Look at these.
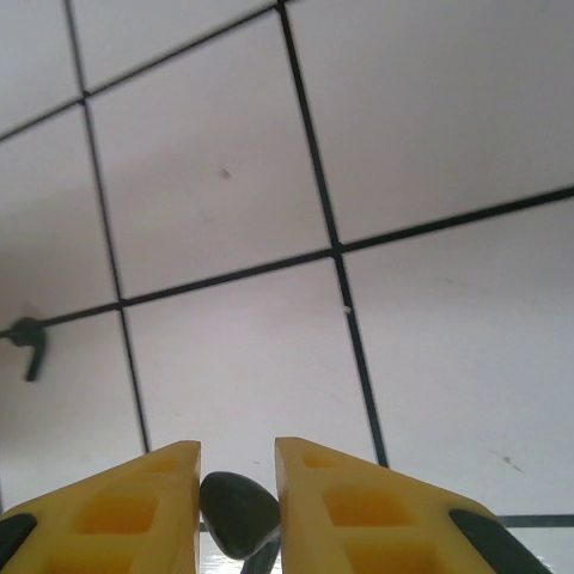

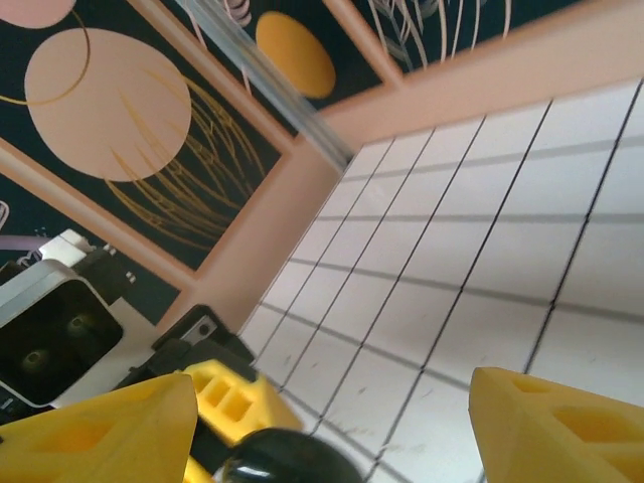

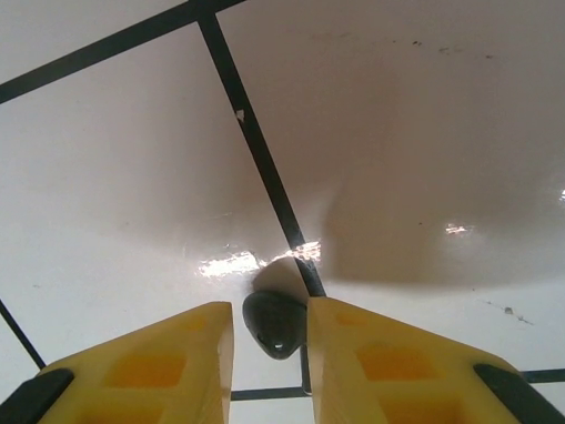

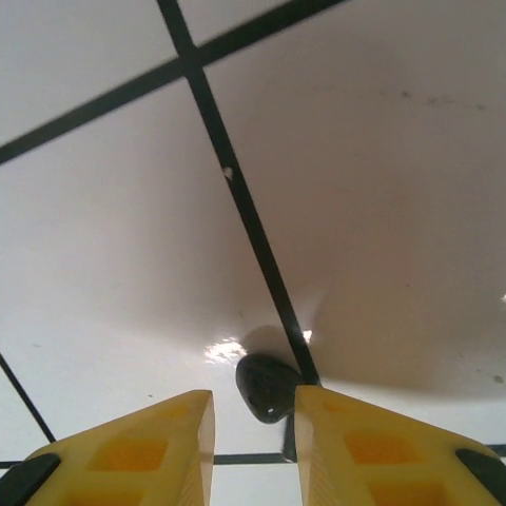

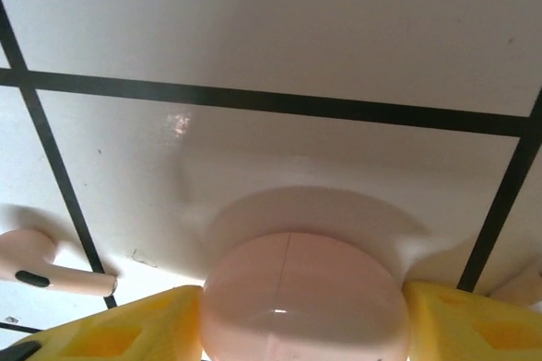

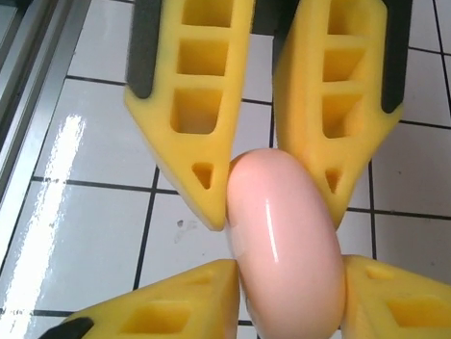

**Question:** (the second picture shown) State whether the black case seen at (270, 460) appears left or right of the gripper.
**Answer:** To bring the tool in line with the black case seen at (270, 460), nudge it left.

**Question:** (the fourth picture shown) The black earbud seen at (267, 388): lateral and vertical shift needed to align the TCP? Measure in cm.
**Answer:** For a straight-on approach to the black earbud seen at (267, 388), shift the end effector 0.3 cm to the right and 0.1 cm up.

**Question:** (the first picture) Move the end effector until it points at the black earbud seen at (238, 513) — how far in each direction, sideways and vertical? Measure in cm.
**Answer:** For the TCP to aim directly at the black earbud seen at (238, 513), the required in-plane correction is 0.0 cm to the right and 1.0 cm down.

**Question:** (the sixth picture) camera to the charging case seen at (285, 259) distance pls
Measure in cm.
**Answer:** The charging case seen at (285, 259) appears at a camera distance of 7.5 cm.

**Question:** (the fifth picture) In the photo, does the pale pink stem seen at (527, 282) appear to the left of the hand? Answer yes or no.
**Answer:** No.

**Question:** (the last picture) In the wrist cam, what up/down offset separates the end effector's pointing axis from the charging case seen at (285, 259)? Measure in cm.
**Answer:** To line the gripper up with the charging case seen at (285, 259) in its own frame, it must move 1.7 cm up.

